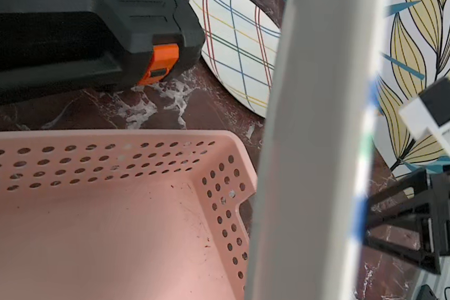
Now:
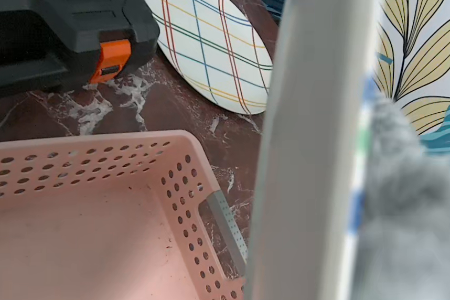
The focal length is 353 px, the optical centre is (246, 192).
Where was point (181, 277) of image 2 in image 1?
[219, 276]
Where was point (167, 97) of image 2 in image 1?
[207, 103]
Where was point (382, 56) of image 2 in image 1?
[413, 70]
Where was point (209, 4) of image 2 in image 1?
[246, 17]
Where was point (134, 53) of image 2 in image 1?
[181, 58]
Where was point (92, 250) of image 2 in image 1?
[136, 244]
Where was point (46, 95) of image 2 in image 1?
[98, 94]
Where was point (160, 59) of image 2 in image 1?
[201, 66]
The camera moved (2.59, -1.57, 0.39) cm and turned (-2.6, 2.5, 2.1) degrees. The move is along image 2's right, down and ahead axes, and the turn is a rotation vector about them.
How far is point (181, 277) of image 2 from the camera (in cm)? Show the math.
Match in image 1: (219, 276)
Lens distortion: small, but non-square pixels can throw off triangulation
Depth by eye ~ 37.4 cm
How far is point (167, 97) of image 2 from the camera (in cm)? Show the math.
Match in image 1: (207, 103)
Lens distortion: small, but non-square pixels can throw off triangulation
Depth by eye ~ 47.3 cm
